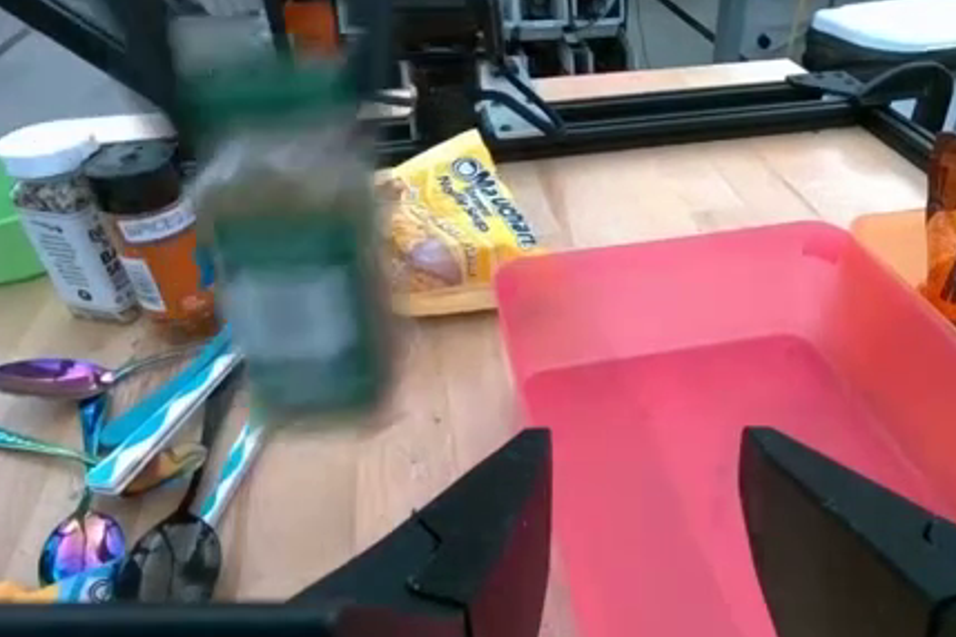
Operator: Suppose a toy car drives from the green-lidded jar straight to the photo's left side. Does it have to cross the middle of the photo?
Robot: no
Operator: Leaving out the nearer of the snack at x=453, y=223 and the green-lidded jar to the camera, is the green-lidded jar the one left?
Robot: no
Operator: Shifting the gripper to the camera's left: is that moving closer to the green-lidded jar?
Robot: yes
Operator: To extend this photo's scene beyond the gripper, continuing away from the snack, should I add canvas on the left or right edge?
Robot: right
Operator: Which statement about distance from the camera is true: the snack is nearer or the green-lidded jar is nearer?
Robot: the green-lidded jar is nearer
